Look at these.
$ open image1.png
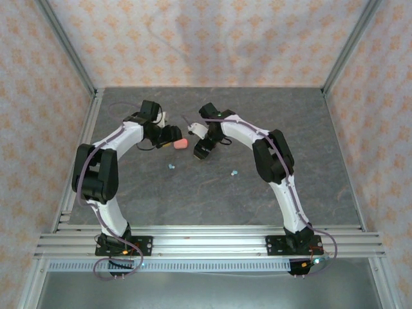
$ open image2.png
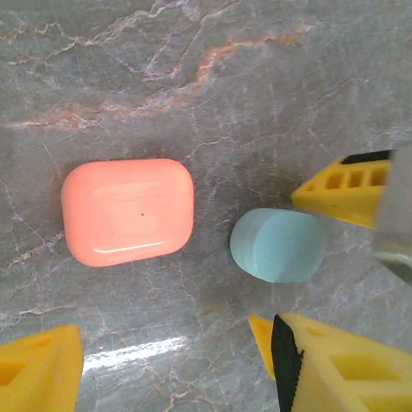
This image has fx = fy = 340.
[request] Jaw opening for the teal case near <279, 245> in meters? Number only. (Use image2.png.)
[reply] 0.040
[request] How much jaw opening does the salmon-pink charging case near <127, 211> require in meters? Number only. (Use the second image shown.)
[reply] 0.059
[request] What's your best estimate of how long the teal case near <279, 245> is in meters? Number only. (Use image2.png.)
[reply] 0.058
